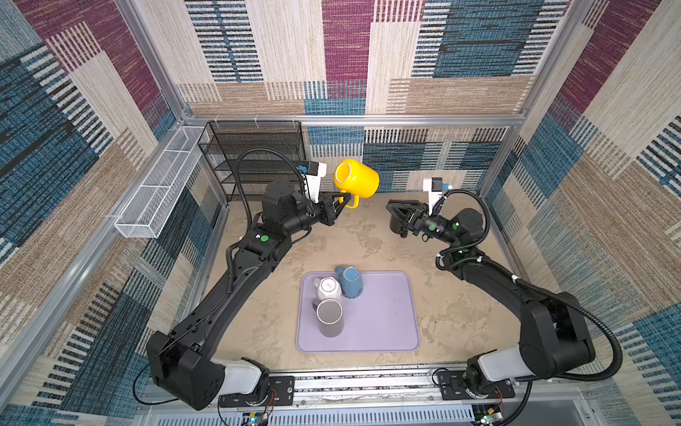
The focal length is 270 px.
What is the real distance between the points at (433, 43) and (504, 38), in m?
0.208
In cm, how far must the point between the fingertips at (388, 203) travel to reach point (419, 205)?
8.1
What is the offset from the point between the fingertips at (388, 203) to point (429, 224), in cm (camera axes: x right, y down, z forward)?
9.7, 5.6, -3.9
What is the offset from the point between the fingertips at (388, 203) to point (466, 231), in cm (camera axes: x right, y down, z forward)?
15.7, 7.0, -11.3
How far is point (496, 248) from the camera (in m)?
1.059
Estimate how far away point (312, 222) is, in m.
0.614
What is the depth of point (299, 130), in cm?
95.8
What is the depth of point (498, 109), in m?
0.967
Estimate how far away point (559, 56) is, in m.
0.801
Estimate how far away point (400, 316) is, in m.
0.880
